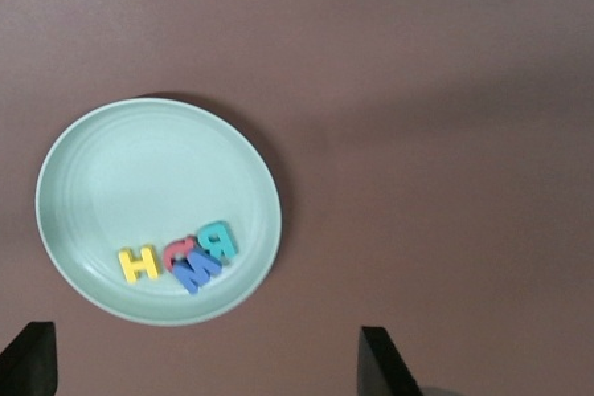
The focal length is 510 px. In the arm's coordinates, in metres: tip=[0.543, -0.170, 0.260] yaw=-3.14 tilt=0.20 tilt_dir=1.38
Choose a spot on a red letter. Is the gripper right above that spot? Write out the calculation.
Red letter: at (183, 249)
Where the gripper would land: (240, 147)
Gap right in the image ≈ -0.050 m
Gap up in the image ≈ -0.091 m
Image right, in the arm's axes = (cos(yaw), sin(yaw)) = (cos(-3.14), sin(-3.14)) = (-1.000, -0.002)
Image up, in the arm's axes = (-sin(yaw), cos(yaw)) = (0.002, -1.000)
Move = gap right · image right + gap up · image up = -0.050 · (-1.000, -0.002) + (-0.091) · (0.002, -1.000) = (0.050, 0.091) m
New position = tip + move = (0.543, -0.170) + (0.050, 0.091) = (0.593, -0.079) m
Distance to move = √(0.050² + 0.091²) = 0.104 m
Lined up (within 0.02 m)? 0.104 ≥ 0.02, so no
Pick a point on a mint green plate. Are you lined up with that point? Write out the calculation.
Mint green plate: at (131, 178)
Where the gripper would land: (240, 147)
Gap right in the image ≈ -0.092 m
Gap up in the image ≈ -0.030 m
Image right, in the arm's axes = (cos(yaw), sin(yaw)) = (cos(-3.14), sin(-3.14)) = (-1.000, -0.002)
Image up, in the arm's axes = (-sin(yaw), cos(yaw)) = (0.002, -1.000)
Move = gap right · image right + gap up · image up = -0.092 · (-1.000, -0.002) + (-0.030) · (0.002, -1.000) = (0.092, 0.030) m
New position = tip + move = (0.543, -0.170) + (0.092, 0.030) = (0.635, -0.140) m
Distance to move = √(0.092² + 0.030²) = 0.097 m
Lined up (within 0.02 m)? 0.097 ≥ 0.02, so no
